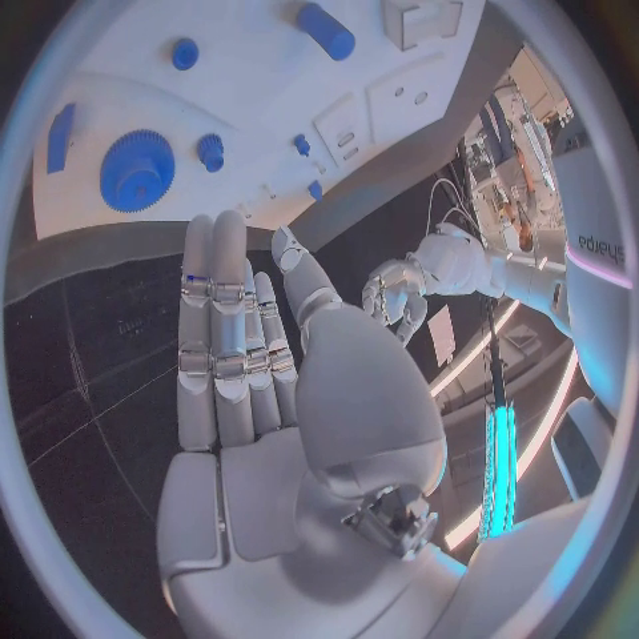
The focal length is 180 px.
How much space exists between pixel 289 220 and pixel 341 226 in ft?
1.120

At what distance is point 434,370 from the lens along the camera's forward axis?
1115 millimetres

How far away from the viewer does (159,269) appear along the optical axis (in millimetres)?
595

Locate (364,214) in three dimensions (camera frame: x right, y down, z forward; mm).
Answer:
(200, -325, 641)

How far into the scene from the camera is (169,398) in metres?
0.523

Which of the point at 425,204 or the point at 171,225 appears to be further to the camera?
the point at 425,204

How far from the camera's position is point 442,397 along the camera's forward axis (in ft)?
8.800

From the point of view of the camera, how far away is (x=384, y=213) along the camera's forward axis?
68.9cm

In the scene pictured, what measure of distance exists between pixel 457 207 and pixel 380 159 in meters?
0.556

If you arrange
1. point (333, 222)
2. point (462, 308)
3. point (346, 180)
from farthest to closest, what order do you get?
1. point (462, 308)
2. point (333, 222)
3. point (346, 180)

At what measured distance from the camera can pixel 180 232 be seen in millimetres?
186

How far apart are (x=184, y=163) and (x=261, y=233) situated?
24.0cm

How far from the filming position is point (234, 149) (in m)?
0.135

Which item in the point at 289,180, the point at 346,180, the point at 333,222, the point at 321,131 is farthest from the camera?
the point at 333,222

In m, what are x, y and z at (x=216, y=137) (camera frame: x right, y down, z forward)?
(-0.080, -0.120, 0.107)

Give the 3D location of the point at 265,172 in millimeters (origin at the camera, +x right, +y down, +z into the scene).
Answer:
(-59, -146, 191)

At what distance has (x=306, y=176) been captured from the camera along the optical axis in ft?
0.801

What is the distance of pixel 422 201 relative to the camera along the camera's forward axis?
2.011 feet

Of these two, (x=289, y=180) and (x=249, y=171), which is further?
(x=289, y=180)

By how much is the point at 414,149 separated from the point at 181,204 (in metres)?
0.445

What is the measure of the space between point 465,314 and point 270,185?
1.488 metres

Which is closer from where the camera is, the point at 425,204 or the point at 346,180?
the point at 346,180

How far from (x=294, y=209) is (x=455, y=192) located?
0.728m
